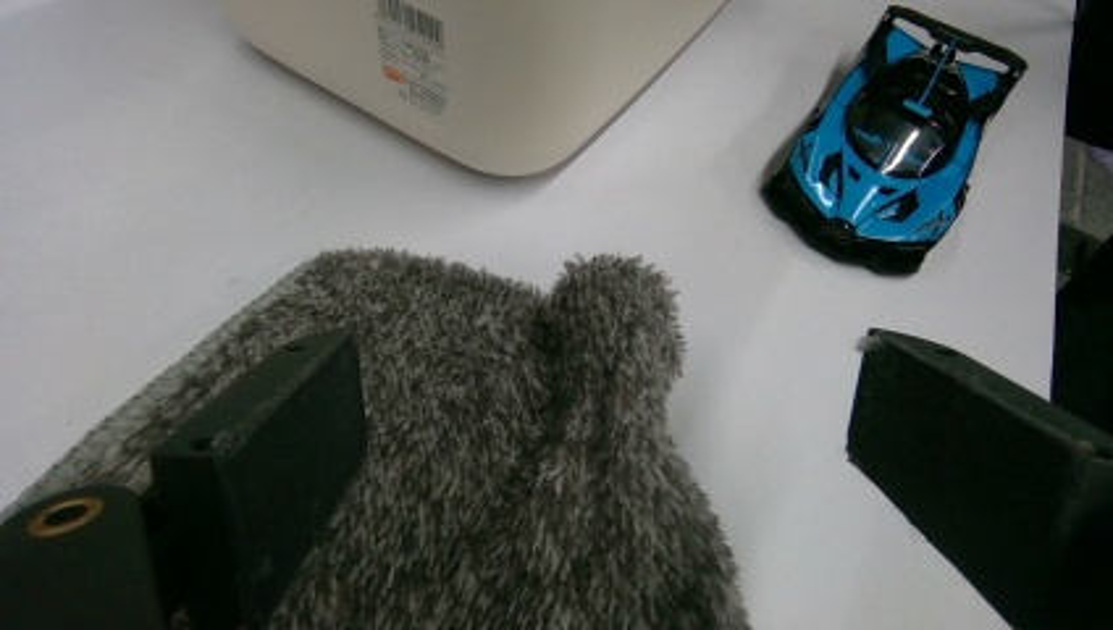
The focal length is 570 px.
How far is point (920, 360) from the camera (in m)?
0.08
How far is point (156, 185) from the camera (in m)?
0.20
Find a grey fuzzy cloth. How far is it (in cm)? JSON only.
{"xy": [523, 518], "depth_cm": 12.3}
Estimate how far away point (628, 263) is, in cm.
14.6
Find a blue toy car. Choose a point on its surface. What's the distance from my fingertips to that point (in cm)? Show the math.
Where the fingertips would meet: pixel (605, 353), depth ~ 11.4 cm
Blue toy car: pixel (867, 187), depth ~ 21.7 cm
Ahead = object depth - fingertip depth = 21.7 - 11.4 = 10.3 cm
Right of the fingertips ~ 11.0 cm
Down from the fingertips ~ -5.6 cm
Distance = sqrt(ahead**2 + right**2 + down**2) = sqrt(10.3**2 + 11.0**2 + (-5.6)**2) = 16.1 cm
